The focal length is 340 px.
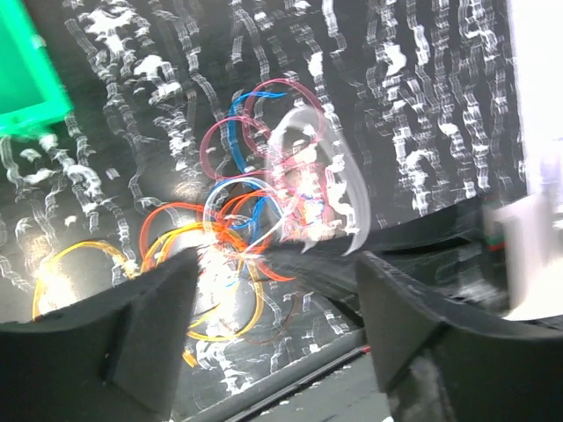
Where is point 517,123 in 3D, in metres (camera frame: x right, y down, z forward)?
(0.406, -0.157, 0.586)

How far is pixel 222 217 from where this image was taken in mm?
389

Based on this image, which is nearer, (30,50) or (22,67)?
(30,50)

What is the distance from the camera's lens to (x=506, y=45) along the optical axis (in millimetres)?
557

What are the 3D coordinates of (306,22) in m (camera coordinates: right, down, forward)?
(0.029, -0.230, 0.409)

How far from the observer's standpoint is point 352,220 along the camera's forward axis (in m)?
0.463

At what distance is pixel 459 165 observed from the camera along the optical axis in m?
0.537

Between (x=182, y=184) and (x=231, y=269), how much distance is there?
11.3cm

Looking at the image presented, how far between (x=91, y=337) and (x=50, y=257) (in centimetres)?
30.8

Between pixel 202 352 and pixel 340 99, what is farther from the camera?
pixel 340 99

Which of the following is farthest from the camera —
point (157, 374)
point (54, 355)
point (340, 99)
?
point (340, 99)

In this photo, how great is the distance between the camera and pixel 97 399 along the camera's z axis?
7.6 cm

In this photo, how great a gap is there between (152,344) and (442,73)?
1.791ft

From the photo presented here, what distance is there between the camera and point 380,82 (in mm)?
461

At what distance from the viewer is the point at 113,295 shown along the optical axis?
96mm

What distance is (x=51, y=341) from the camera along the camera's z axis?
0.063 meters

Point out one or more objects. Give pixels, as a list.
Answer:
- cables [230, 236]

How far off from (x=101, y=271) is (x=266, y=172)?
204mm
